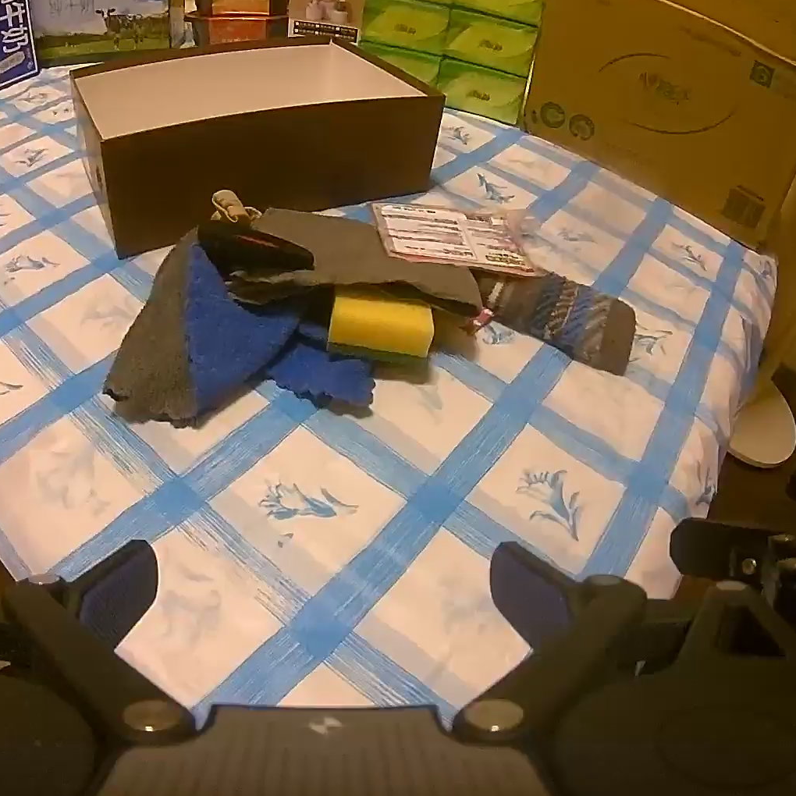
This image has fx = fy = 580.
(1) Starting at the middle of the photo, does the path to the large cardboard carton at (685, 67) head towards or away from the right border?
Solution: Towards
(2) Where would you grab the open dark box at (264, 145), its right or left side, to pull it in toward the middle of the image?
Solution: Right
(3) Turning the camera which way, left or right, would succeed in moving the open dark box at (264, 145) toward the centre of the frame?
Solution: Left
